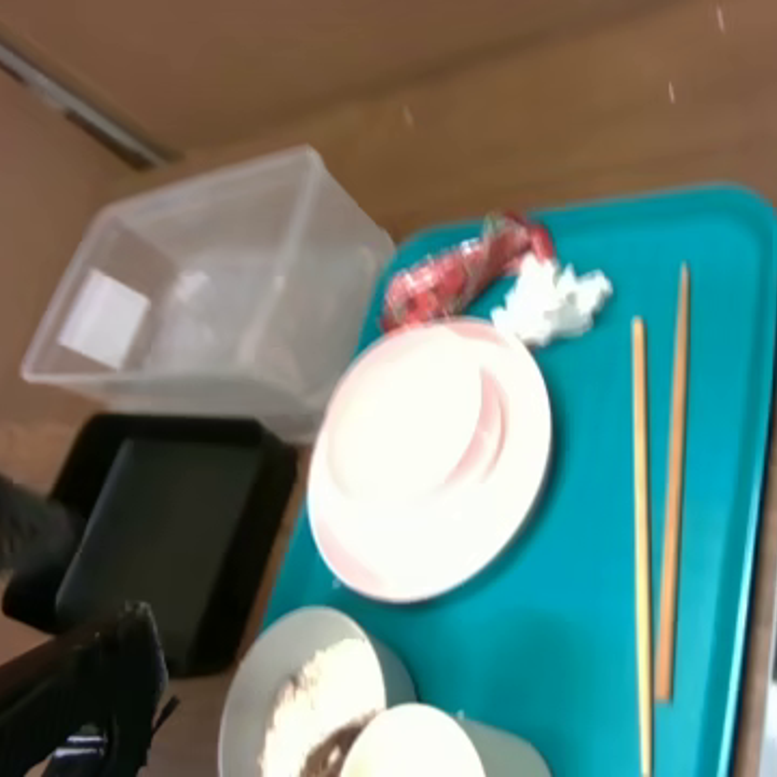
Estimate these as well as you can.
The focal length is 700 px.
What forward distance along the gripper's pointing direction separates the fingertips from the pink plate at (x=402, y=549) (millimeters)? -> For the fingertips to be even with the pink plate at (x=402, y=549), the arm must advance 277 millimetres.
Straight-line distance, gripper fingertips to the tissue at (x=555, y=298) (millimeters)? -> Straight-line range from the fingertips to the tissue at (x=555, y=298): 351 millimetres.
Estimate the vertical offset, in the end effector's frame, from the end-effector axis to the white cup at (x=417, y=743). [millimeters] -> To line the gripper up with the white cup at (x=417, y=743) in its own frame, it must move 187 millimetres down.
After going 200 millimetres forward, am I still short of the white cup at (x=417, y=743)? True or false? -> false
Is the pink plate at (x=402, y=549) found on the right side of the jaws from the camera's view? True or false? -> false
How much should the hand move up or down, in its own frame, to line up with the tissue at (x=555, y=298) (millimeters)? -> For the arm to point straight at the tissue at (x=555, y=298), its up/down shift in gripper coordinates is 60 millimetres down.
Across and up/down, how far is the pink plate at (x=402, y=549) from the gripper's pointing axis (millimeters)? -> To line the gripper up with the pink plate at (x=402, y=549) in its own frame, it should move 56 millimetres left and 199 millimetres down.
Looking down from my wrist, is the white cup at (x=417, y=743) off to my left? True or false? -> true
